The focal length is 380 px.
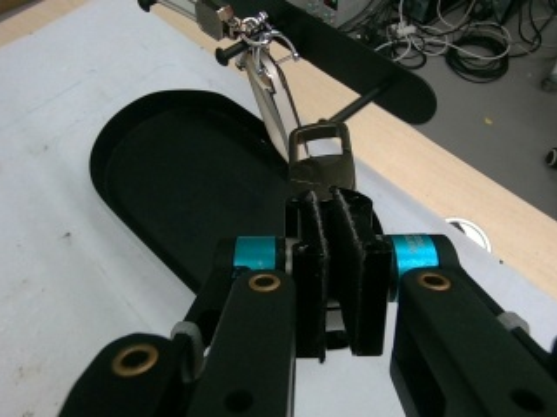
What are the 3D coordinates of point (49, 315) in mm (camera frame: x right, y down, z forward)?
(-184, 86, 306)

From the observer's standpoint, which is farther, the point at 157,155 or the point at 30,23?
the point at 30,23

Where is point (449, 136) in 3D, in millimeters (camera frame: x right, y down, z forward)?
(548, -231, 1197)

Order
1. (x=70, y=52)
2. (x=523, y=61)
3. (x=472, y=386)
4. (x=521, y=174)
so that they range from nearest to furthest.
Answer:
(x=472, y=386) → (x=70, y=52) → (x=521, y=174) → (x=523, y=61)

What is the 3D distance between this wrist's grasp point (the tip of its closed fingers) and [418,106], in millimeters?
87

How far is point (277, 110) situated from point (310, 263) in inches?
5.56

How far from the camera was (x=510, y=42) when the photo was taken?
53.76 inches

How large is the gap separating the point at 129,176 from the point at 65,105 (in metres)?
0.139

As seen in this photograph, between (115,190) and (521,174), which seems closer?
(115,190)

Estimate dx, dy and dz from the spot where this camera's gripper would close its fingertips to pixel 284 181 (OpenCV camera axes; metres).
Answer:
(-0.005, -0.032, 0.248)

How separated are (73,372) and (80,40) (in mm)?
402

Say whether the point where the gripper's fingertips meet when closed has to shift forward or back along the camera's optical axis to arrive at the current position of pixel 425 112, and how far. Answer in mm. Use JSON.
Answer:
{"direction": "forward", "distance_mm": 49}

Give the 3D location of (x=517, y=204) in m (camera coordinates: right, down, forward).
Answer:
(0.235, -0.004, 0.365)

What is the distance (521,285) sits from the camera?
0.306m

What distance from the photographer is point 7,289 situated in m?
0.320

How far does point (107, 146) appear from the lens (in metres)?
0.375

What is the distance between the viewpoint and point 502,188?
0.375 meters

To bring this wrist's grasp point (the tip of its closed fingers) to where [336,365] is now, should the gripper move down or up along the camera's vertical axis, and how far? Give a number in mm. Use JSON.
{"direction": "down", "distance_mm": 112}

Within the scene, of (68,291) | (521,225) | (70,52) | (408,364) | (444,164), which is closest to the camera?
(408,364)

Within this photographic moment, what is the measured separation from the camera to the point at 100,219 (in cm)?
34.8

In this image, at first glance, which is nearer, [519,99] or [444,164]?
[444,164]

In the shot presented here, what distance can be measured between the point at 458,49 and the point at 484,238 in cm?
127.1

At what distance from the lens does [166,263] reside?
316 millimetres

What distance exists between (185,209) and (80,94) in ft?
0.683

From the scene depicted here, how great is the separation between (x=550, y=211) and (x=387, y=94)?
1.139 meters

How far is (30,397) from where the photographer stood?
0.907 ft

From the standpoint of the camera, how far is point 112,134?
1.239ft
